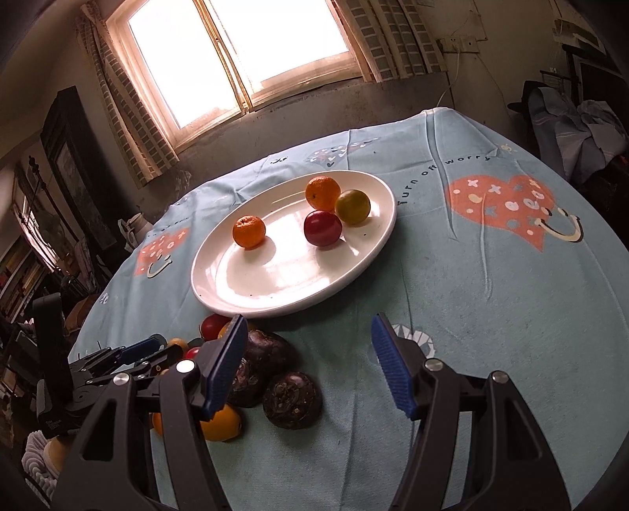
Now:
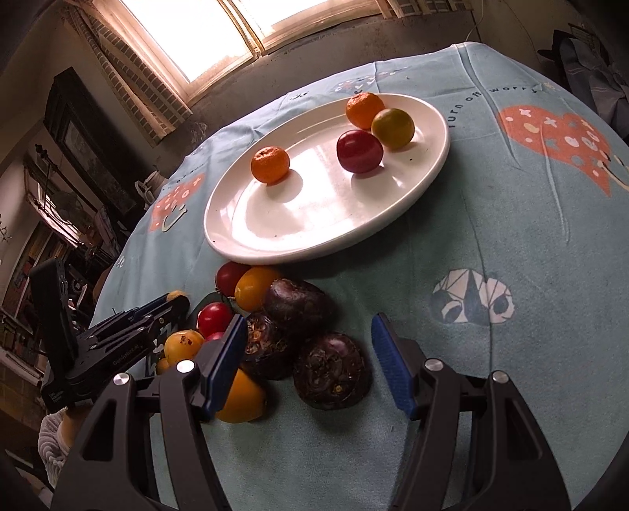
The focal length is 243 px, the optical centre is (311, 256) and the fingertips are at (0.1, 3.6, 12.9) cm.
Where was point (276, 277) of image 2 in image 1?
[251, 328]
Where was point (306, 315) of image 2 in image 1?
[273, 357]
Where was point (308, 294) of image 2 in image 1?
[275, 342]
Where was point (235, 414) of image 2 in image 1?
[218, 431]
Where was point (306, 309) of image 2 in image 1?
[273, 352]
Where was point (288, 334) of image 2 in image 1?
[259, 372]
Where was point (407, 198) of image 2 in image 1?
[356, 269]
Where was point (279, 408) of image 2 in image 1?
[250, 430]
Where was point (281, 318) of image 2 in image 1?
[254, 359]
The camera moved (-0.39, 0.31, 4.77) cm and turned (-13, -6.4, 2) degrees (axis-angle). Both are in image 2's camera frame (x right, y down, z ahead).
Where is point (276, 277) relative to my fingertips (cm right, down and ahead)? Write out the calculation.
In image 1: (251, 328)
Lens distortion: small
Without the rotation = (251, 328) rotated by (13, 6.4, -2) degrees = (282, 271)
Parallax in x = 282 - 276 = 6 px, too small to triangulate
Depth ~ 15.9 cm
Right of the camera = (x - centre x) * depth / focal length = (276 - 311) * 15.9 / 243 = -2.3 cm
Down from the camera = (y - centre y) * depth / focal length = (277 - 256) * 15.9 / 243 = 1.4 cm
Offset = (right, down, depth) - fingertips = (-2.3, 1.4, 15.9) - (0.1, 3.6, 12.9) = (-2.4, -2.2, 3.0) cm
Between the fingers? no
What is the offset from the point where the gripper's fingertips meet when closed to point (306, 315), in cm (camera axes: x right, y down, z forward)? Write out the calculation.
In image 1: (273, 357)
Lens distortion: too large to triangulate
Depth ~ 12.3 cm
Right of the camera = (x - centre x) * depth / focal length = (306 - 311) * 12.3 / 243 = -0.3 cm
Down from the camera = (y - centre y) * depth / focal length = (315 - 256) * 12.3 / 243 = 3.0 cm
Offset = (right, down, depth) - fingertips = (-0.3, 3.0, 12.3) - (0.1, 3.6, 12.9) = (-0.4, -0.6, -0.6) cm
Between the fingers? yes
